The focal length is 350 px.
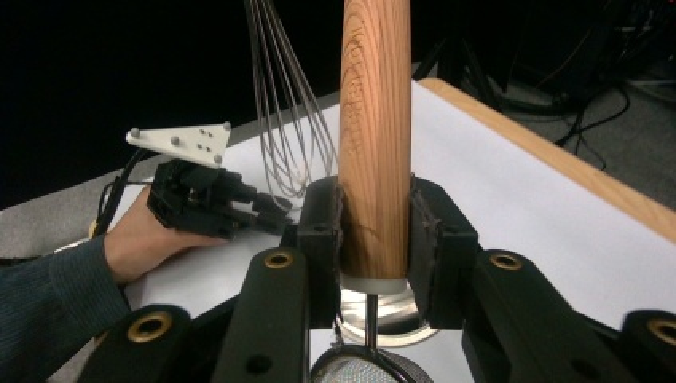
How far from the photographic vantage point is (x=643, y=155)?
1269 millimetres

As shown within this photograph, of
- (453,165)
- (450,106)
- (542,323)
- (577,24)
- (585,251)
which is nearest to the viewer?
(542,323)

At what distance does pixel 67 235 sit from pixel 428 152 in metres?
1.434

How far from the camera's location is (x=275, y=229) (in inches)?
14.36

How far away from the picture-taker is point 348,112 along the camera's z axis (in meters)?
0.109

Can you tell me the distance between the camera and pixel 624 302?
0.985 ft

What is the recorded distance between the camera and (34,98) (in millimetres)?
1059

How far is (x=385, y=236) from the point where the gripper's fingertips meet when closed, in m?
0.018

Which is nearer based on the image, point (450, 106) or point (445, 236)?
point (445, 236)

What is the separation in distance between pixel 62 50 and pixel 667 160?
204.1 centimetres

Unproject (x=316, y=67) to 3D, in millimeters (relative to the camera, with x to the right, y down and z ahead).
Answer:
(-93, -546, 1535)

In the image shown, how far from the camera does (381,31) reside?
10.6cm

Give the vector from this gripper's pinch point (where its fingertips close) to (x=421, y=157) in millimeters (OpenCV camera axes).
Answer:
(102, -51, 342)

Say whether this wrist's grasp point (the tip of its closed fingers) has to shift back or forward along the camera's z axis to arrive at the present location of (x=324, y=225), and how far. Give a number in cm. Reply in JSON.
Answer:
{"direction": "back", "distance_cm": 3.3}

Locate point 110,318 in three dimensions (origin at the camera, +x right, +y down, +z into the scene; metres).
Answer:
(-0.217, 0.122, 0.329)

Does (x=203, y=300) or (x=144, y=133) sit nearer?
(x=144, y=133)

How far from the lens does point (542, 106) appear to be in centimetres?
147.0

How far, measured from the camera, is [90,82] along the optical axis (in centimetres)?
111.3

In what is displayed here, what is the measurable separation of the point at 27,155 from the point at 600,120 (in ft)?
7.063

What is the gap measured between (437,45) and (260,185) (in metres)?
1.280

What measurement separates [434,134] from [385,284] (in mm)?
421

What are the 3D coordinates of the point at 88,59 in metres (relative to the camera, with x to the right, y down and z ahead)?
(-0.776, -0.409, 1.072)

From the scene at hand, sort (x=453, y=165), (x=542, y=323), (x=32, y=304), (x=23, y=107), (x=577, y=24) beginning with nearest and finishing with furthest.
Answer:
(x=542, y=323) < (x=32, y=304) < (x=453, y=165) < (x=23, y=107) < (x=577, y=24)

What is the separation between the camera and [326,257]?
0.253ft

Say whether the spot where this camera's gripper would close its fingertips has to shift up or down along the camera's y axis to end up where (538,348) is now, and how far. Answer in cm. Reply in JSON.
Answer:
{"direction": "down", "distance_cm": 1.7}

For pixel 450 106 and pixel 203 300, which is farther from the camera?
pixel 450 106
